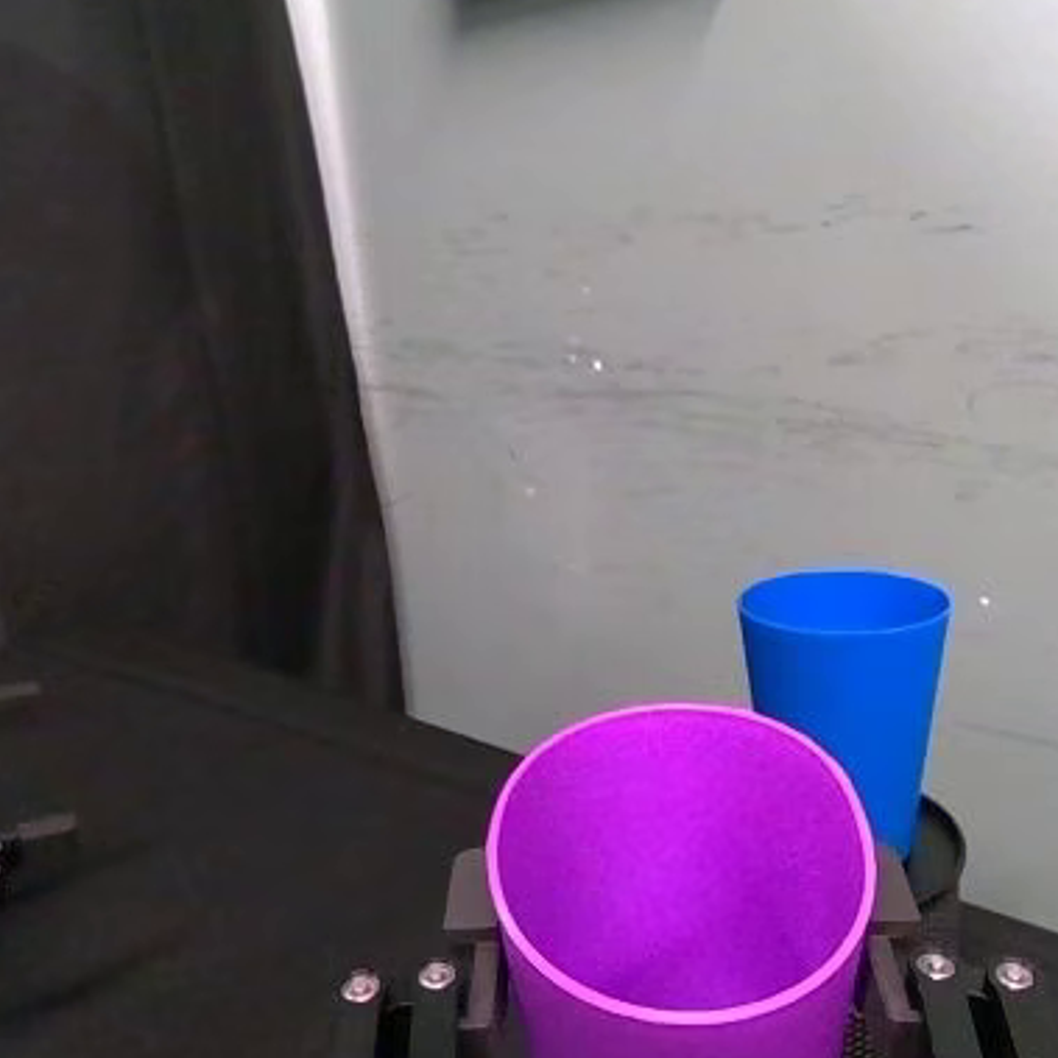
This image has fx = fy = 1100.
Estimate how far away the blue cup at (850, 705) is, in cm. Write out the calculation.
Physical size ≈ 5.4 cm
Endpoints: (749, 689), (933, 719)
Apparent size = √((933 − 749)² + (719 − 689)²) = 186 px
Distance = focal length × physical size / apparent size = 1100 × 5.4 / 186 = 31.9 cm
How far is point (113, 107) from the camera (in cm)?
86.8
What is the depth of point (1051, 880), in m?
0.74
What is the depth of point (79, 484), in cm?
88.4
